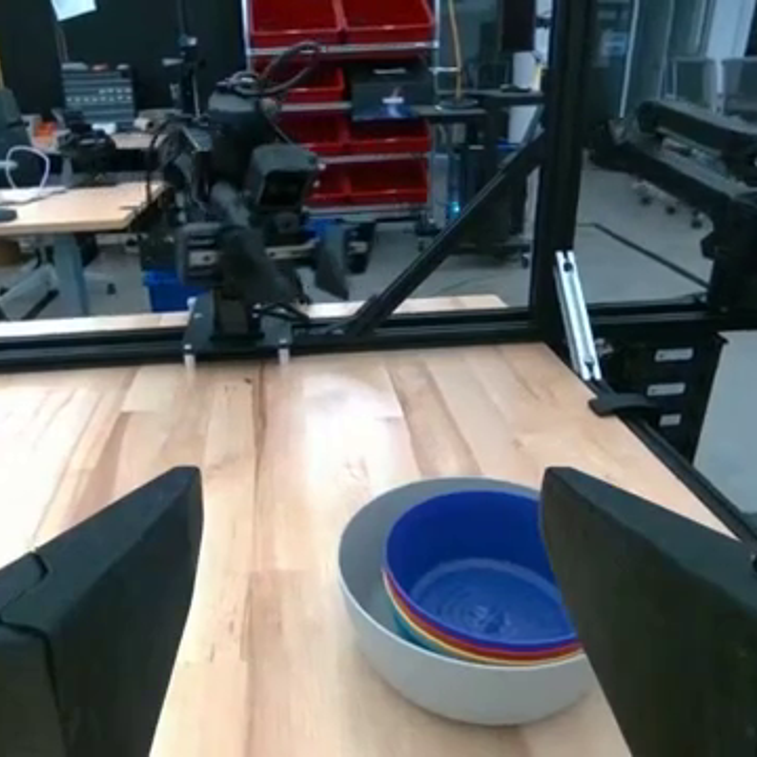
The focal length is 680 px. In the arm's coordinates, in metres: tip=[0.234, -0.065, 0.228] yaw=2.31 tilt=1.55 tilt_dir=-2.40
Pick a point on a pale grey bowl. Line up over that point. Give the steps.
Pale grey bowl: at (484, 694)
Where the gripper would land: below the image
Error right in the image: about 0.070 m
Error up in the image: about 0.151 m
Image right, in the arm's axes = (cos(yaw), sin(yaw)) = (cos(2.31), sin(2.31)) = (-0.674, 0.739)
Image up, in the arm's axes = (-sin(yaw), cos(yaw)) = (-0.739, -0.674)
Move = error right * image right + error up * image up = 0.070 * (-0.674, 0.739) + 0.151 * (-0.739, -0.674) = (-0.159, -0.050) m
New position = tip + move = (0.234, -0.065) + (-0.159, -0.050) = (0.075, -0.115) m
Length of the move = sqrt((-0.159)^2 + (-0.050)^2) = 0.167 m
Lined up before moving (within 0.02 m)? 0.167 >= 0.02, so no
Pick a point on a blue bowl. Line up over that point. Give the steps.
Blue bowl: at (465, 556)
Where the gripper would land: below the image
Error right in the image: about 0.081 m
Error up in the image: about 0.255 m
Image right, in the arm's axes = (cos(yaw), sin(yaw)) = (cos(2.31), sin(2.31)) = (-0.674, 0.739)
Image up, in the arm's axes = (-sin(yaw), cos(yaw)) = (-0.739, -0.674)
Move = error right * image right + error up * image up = 0.081 * (-0.674, 0.739) + 0.255 * (-0.739, -0.674) = (-0.243, -0.112) m
New position = tip + move = (0.234, -0.065) + (-0.243, -0.112) = (-0.009, -0.177) m
Length of the move = sqrt((-0.243)^2 + (-0.112)^2) = 0.268 m
Lined up before moving (within 0.02 m)? 0.268 >= 0.02, so no
